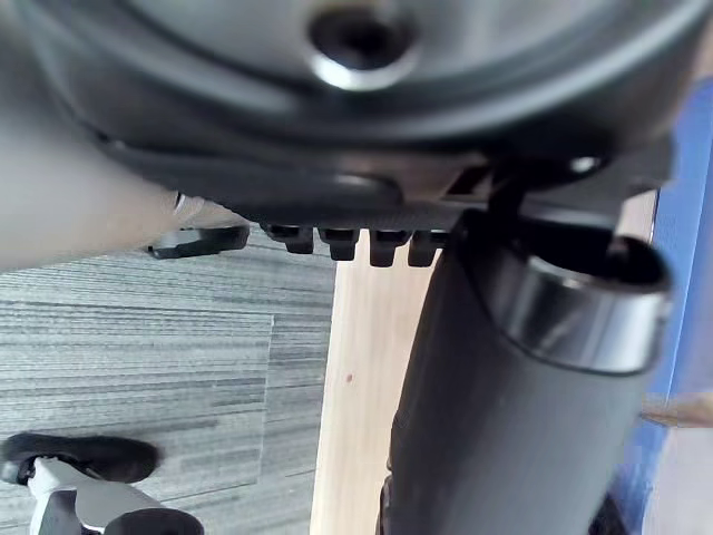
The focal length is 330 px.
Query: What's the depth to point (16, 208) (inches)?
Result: approximately 3.2 in
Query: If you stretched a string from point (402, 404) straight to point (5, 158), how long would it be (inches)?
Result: approximately 4.0 in
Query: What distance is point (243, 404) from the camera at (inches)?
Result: approximately 23.4 in
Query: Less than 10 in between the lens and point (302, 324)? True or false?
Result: false
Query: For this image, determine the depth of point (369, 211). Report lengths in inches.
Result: approximately 2.7 in
